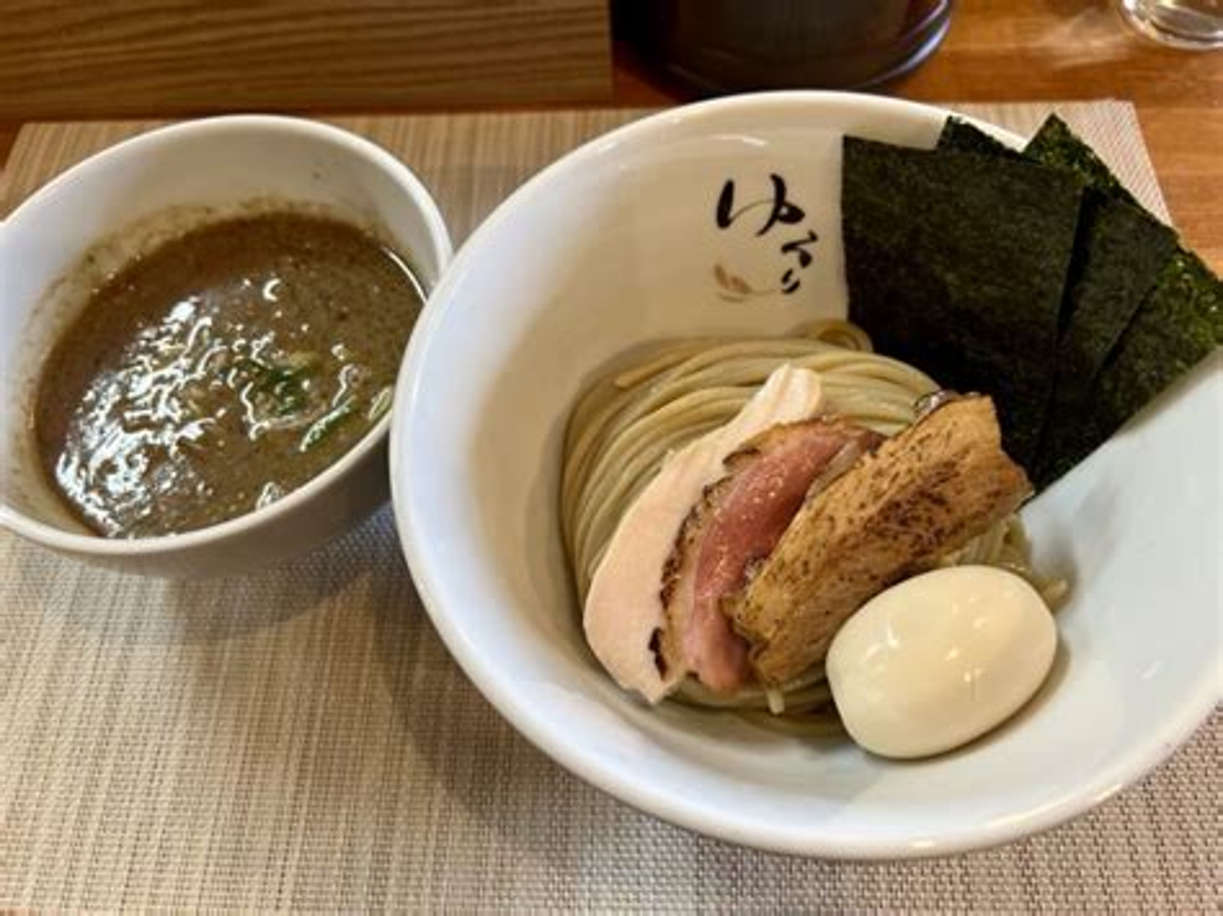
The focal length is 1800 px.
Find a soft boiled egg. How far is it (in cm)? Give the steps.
Location: (940, 659)
Opposite edges: (839, 710), (1046, 607)
Span in pixels = sqrt((1046 - 839)^2 + (710 - 607)^2) = 231 px
Physical span: about 5.1 cm
Distance = focal length * physical span / span in pixels = 1800 * 5.1 / 231 = 39.7 cm
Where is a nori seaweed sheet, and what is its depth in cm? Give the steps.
Location: (961, 269)
Opposite edges: (888, 145), (1033, 460)
Span in pixels = sqrt((1033 - 888)^2 + (460 - 145)^2) = 347 px
Physical span: about 9.1 cm
Distance = focal length * physical span / span in pixels = 1800 * 9.1 / 347 = 47.2 cm
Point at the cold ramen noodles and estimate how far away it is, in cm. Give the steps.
Location: (790, 527)
Opposite edges: (563, 486), (1059, 584)
Span in pixels = sqrt((1059 - 563)^2 + (584 - 486)^2) = 506 px
Physical span: about 12.0 cm
Distance = focal length * physical span / span in pixels = 1800 * 12.0 / 506 = 42.7 cm
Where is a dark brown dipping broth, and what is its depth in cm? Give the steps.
Location: (220, 372)
Opposite edges: (50, 476), (401, 259)
Span in pixels = sqrt((401 - 50)^2 + (476 - 259)^2) = 413 px
Physical span: about 11.0 cm
Distance = focal length * physical span / span in pixels = 1800 * 11.0 / 413 = 47.9 cm
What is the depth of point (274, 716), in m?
0.472
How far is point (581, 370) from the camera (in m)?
0.493
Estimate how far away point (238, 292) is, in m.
0.499
